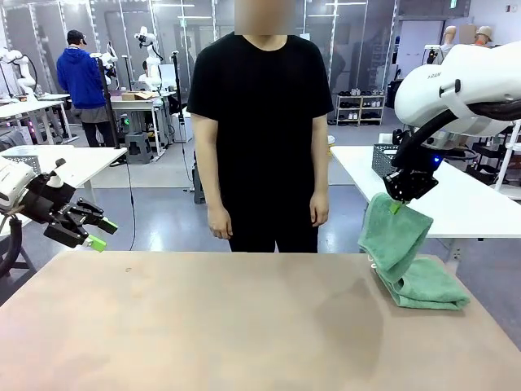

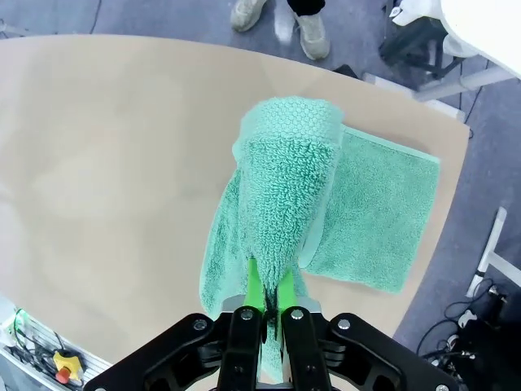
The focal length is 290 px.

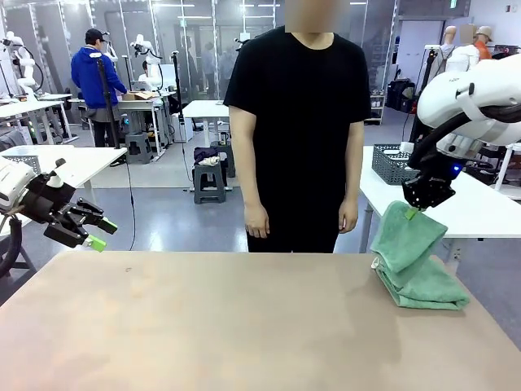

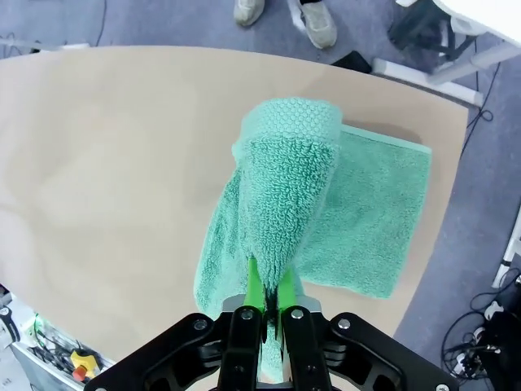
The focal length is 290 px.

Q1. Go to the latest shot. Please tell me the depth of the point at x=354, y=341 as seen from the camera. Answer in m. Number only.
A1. 0.09

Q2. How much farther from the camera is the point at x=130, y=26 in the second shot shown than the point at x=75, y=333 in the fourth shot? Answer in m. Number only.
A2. 0.66

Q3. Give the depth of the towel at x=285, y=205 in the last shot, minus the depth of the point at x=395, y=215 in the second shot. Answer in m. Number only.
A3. -0.21

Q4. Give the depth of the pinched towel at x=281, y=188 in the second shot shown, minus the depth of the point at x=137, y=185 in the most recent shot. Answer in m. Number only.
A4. -0.26

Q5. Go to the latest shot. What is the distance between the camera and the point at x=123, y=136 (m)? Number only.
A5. 0.39

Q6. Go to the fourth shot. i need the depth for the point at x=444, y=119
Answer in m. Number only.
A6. 0.30

